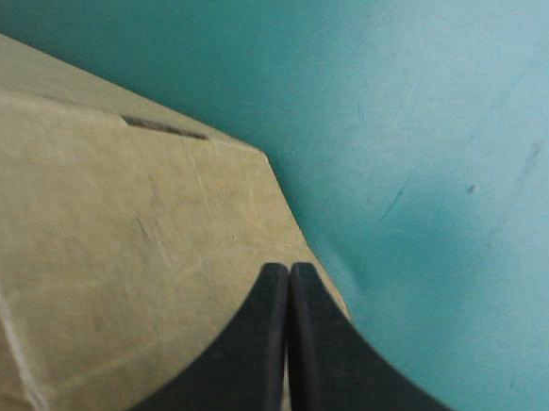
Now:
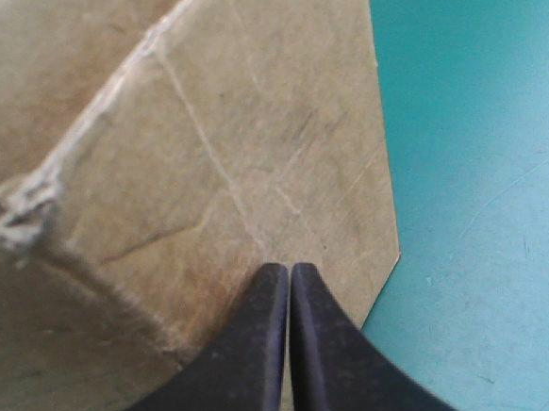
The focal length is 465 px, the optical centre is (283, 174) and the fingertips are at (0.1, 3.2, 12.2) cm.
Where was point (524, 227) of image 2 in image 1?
[358, 94]
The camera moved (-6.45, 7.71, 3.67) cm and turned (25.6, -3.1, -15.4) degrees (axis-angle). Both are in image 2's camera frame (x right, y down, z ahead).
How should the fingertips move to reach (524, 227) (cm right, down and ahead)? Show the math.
Same point in image 1: (358, 94)
Lens distortion: small
Without the rotation = (358, 94) rotated by (-25.6, 3.1, 15.4) degrees = (378, 332)
Disparity in x = 378 - 524 = -146 px
Pixels from centre = 378 - 283 = 95 px
Depth = (focal length * move right - pixels from centre * move ahead) / disparity = (465 * (-6.45) - 95 * 3.67) / (-146) = (-2999.25 - 348.65) / (-146) = -3347.9 / (-146) = 22.9 cm
Right of the camera ≈ 11.7 cm
Down from the camera ≈ 2.6 cm
Offset = (right, down, depth) - fingertips = (11.7, 2.6, 22.9) - (0.1, 3.2, 12.2) = (11.6, -0.6, 10.7) cm
Between the fingers? no
